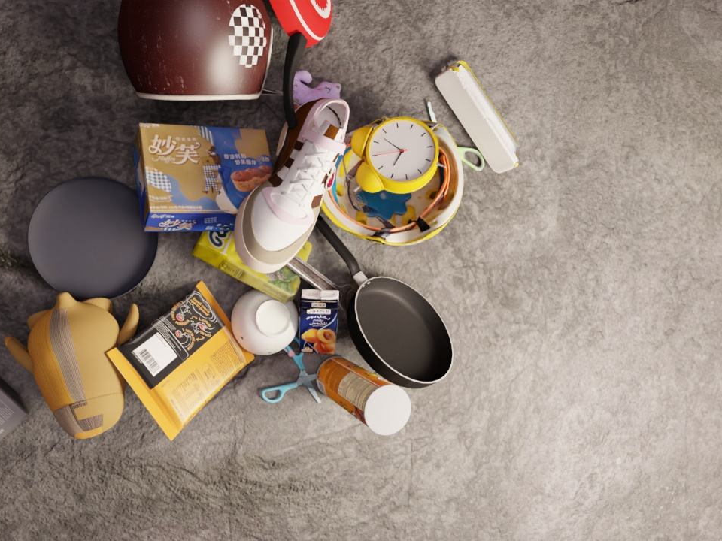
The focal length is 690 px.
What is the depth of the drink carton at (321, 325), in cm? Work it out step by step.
Edge pixels: (320, 289), (317, 353)
Real size ~ 10.4 cm
Size in pixels = sqrt((320 - 317)**2 + (353 - 289)**2) = 64 px
Depth = focal length * real size / size in pixels = 690 * 10.4 / 64 = 112.1 cm
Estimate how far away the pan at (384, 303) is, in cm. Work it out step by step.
Edge pixels: (316, 224), (452, 361)
Real size ~ 32.6 cm
Size in pixels = sqrt((452 - 316)**2 + (361 - 224)**2) = 193 px
Depth = focal length * real size / size in pixels = 690 * 32.6 / 193 = 116.5 cm
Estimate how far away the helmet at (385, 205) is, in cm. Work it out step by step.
Edge pixels: (326, 192), (463, 192)
Real size ~ 22.8 cm
Size in pixels = 463 - 326 = 137 px
Depth = focal length * real size / size in pixels = 690 * 22.8 / 137 = 114.8 cm
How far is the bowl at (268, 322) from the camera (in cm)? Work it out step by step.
Edge pixels: (230, 322), (298, 322)
Real size ~ 11.1 cm
Size in pixels = 298 - 230 = 68 px
Depth = focal length * real size / size in pixels = 690 * 11.1 / 68 = 112.6 cm
